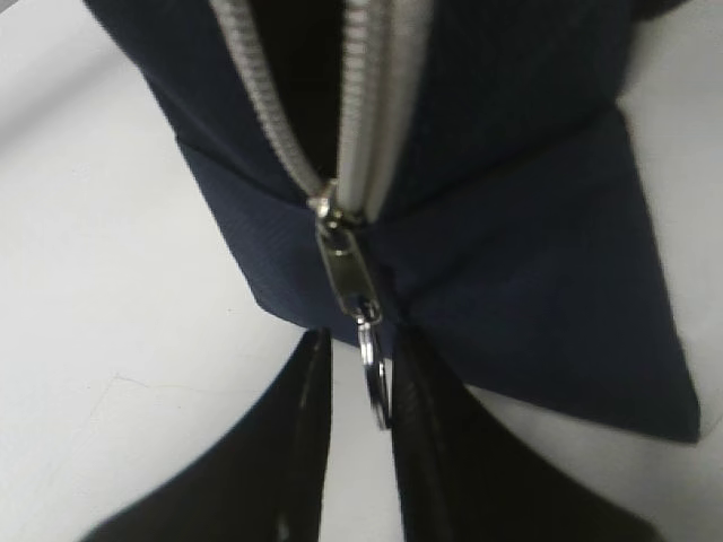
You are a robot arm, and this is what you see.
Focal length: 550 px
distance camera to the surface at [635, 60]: 255 millimetres
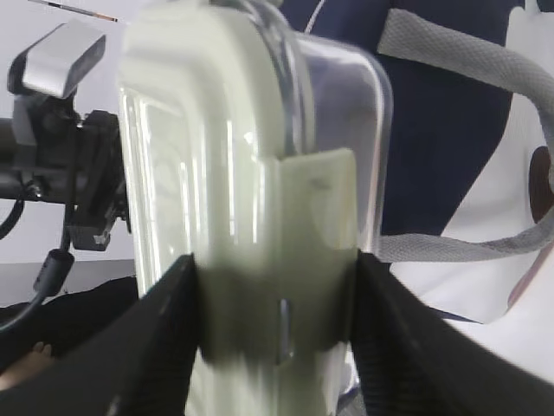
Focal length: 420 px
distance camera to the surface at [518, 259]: 341 millimetres
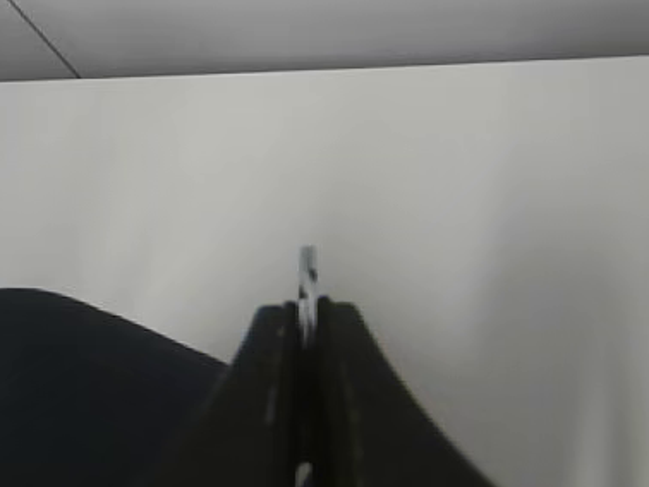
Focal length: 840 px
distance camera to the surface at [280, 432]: 86 millimetres
